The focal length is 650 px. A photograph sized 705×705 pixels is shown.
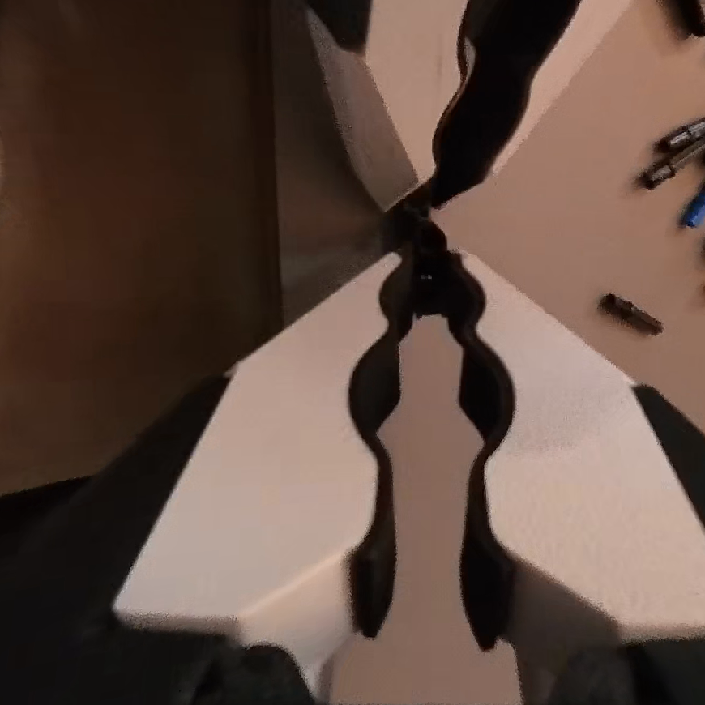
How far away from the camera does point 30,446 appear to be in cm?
23.1

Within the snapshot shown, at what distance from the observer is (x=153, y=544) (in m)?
0.076

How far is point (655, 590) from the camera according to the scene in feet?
0.212

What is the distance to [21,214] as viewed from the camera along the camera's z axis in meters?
0.168

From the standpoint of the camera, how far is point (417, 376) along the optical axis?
0.185 m

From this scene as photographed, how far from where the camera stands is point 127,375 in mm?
214

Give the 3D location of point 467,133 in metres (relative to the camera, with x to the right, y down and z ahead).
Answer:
(0.026, -0.049, 0.139)

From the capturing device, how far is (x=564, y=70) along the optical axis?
4.82 inches

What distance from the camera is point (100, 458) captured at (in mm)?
252

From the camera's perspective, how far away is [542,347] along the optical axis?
9.8 centimetres

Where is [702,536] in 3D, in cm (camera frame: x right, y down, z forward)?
(3.9, 2.0, 6.9)
